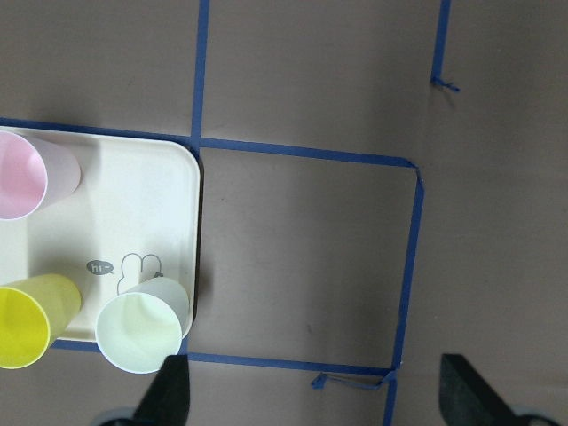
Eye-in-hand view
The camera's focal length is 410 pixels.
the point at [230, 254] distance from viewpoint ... 0.444 m.
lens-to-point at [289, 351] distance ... 0.461 m.
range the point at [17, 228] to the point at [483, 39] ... 0.520 m.
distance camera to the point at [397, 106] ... 0.424 m.
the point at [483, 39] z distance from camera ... 0.417 m.
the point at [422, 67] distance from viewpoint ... 0.419 m.
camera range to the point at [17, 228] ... 0.432 m.
